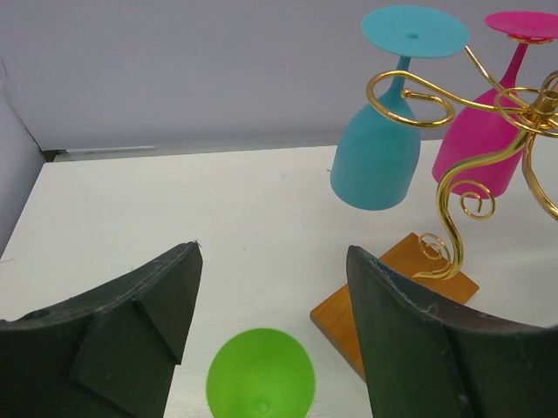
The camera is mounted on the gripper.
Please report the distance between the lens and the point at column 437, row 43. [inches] 9.2
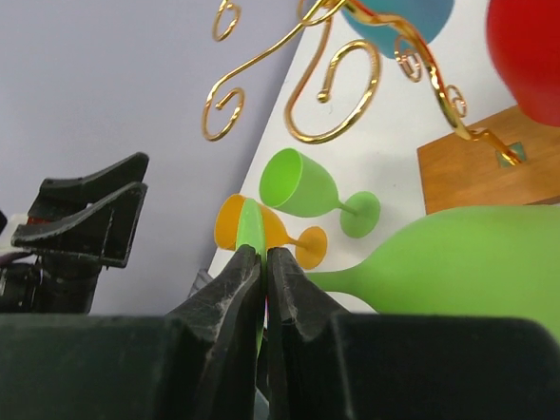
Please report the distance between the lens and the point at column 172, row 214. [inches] 32.9
